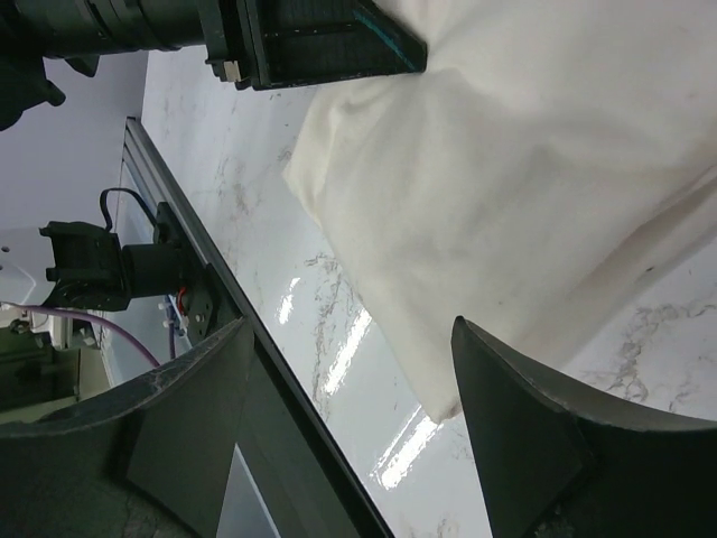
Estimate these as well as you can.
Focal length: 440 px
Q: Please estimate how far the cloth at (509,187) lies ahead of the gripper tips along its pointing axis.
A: 71 mm
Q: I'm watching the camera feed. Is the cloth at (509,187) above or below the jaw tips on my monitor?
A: above
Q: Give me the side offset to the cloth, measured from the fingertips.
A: right by 69 mm
